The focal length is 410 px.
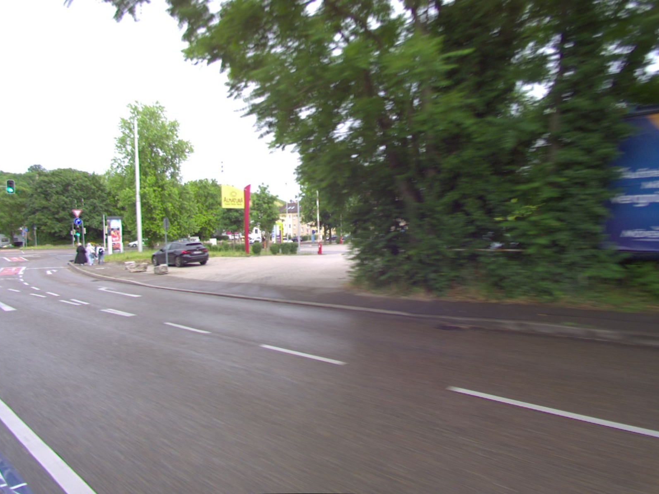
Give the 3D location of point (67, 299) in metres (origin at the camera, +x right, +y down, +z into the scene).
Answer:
(-7.81, 1.50, 11.89)

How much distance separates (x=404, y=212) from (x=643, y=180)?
5.00 meters

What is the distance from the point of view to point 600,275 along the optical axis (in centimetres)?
868

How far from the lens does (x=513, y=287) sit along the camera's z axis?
8932 mm

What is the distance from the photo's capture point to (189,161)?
47.7 m

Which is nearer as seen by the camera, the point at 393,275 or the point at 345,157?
the point at 345,157

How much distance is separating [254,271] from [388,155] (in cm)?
959

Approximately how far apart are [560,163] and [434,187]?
2643mm

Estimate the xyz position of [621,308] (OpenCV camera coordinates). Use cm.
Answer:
(489, 100, 713)

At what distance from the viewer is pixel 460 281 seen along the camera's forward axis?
983cm

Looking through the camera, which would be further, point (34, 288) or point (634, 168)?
point (34, 288)

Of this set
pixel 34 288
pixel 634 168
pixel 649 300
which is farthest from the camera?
pixel 34 288

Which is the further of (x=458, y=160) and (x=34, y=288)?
(x=34, y=288)

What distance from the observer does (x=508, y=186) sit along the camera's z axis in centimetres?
906

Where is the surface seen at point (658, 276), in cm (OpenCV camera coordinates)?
(594, 53, 770)

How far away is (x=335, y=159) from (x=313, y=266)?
10.3 metres

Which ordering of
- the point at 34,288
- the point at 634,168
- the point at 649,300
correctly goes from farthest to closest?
the point at 34,288
the point at 634,168
the point at 649,300

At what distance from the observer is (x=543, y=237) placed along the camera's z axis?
8.13 m

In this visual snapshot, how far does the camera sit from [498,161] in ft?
31.1

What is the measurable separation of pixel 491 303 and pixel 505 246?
2551mm

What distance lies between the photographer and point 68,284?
16.3 m

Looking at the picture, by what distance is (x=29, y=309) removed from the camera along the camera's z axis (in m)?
10.0

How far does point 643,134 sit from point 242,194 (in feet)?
87.6
